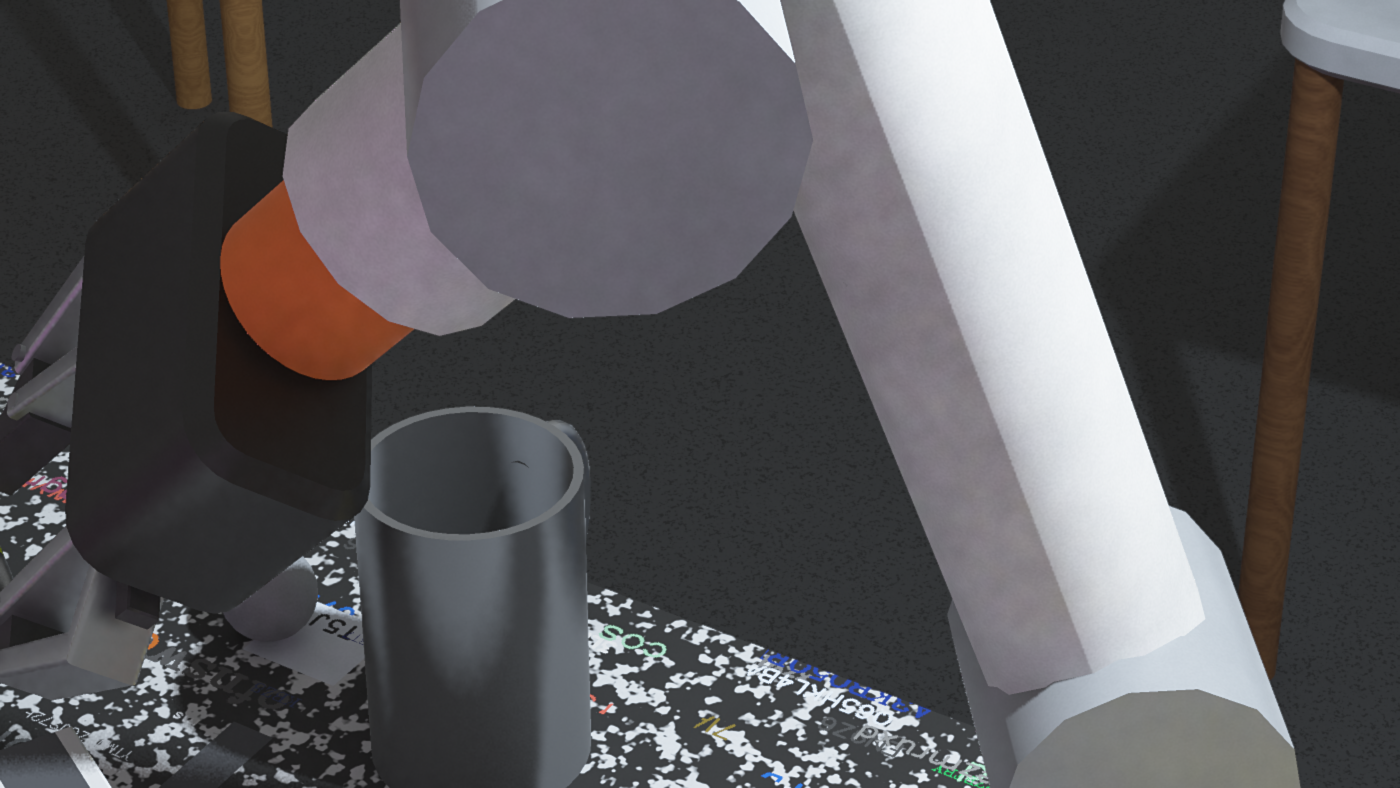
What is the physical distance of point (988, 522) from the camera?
849mm

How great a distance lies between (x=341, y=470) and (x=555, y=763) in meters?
0.306

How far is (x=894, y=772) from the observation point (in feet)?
3.484

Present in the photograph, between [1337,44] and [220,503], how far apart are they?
1.212 metres

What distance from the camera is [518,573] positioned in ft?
3.275

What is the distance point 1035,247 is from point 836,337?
163.2 centimetres

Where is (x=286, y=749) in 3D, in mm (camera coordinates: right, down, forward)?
(-130, 112, 1072)

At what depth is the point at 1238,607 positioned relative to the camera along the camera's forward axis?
0.926m

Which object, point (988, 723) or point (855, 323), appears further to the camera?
point (988, 723)

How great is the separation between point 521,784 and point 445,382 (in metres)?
1.366

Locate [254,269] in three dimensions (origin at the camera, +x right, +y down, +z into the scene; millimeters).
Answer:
(-98, -27, 750)

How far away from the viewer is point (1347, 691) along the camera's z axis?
210.7 centimetres

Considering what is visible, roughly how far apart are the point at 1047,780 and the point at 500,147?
11.28 inches

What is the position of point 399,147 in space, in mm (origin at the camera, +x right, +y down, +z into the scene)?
(-62, -51, 704)

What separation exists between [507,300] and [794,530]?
59.70 inches

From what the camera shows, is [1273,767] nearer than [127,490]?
No

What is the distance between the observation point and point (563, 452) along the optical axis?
3.377 ft

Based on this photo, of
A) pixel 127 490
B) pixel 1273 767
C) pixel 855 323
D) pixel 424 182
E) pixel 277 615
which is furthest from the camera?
pixel 277 615

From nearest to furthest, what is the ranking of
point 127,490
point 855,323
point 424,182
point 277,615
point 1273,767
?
1. point 424,182
2. point 127,490
3. point 855,323
4. point 1273,767
5. point 277,615

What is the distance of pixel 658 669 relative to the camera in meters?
1.105

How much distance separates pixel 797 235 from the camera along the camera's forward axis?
256.1 centimetres

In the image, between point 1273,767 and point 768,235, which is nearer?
point 768,235

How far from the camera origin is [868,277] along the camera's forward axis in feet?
2.656
